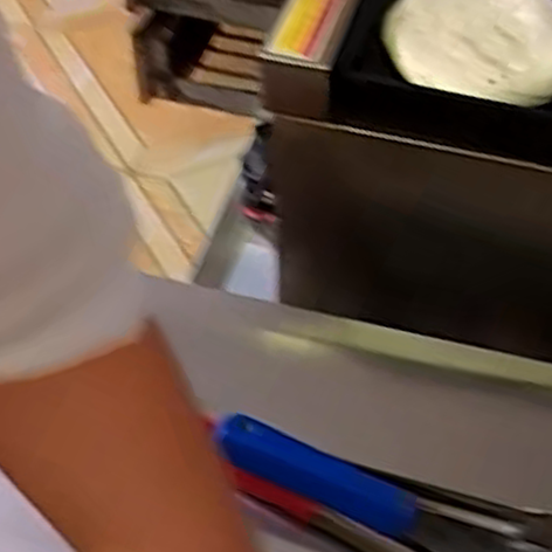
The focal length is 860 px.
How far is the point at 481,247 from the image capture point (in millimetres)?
588

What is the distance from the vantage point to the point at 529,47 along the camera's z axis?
0.56m

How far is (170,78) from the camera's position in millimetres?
796

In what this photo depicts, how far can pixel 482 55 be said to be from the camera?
1.841ft

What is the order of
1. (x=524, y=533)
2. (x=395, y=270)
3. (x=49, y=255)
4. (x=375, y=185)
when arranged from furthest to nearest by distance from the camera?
(x=395, y=270)
(x=375, y=185)
(x=524, y=533)
(x=49, y=255)

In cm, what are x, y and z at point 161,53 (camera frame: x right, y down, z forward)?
(-9.8, -19.3, 78.2)

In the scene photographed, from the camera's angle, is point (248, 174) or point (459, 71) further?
point (248, 174)

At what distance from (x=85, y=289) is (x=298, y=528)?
0.25m

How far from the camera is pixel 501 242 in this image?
0.58 metres

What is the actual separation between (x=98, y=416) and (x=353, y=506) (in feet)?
0.64

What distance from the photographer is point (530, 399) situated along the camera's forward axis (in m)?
0.65

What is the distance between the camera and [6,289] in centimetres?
28.5

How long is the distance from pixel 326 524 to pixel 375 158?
234 millimetres

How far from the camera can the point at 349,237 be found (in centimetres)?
62.9

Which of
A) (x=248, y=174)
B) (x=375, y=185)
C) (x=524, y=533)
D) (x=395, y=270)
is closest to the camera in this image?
(x=524, y=533)

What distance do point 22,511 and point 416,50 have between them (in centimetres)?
43.5

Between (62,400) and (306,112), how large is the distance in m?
0.29

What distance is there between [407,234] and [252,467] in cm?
21.9

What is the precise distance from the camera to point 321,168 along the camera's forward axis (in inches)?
23.04

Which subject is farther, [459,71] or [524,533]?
[459,71]

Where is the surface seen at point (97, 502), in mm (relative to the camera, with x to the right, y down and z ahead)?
(-66, 83, 317)

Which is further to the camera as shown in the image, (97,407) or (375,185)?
(375,185)

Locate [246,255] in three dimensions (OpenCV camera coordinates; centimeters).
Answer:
(-2.6, -1.7, 76.7)
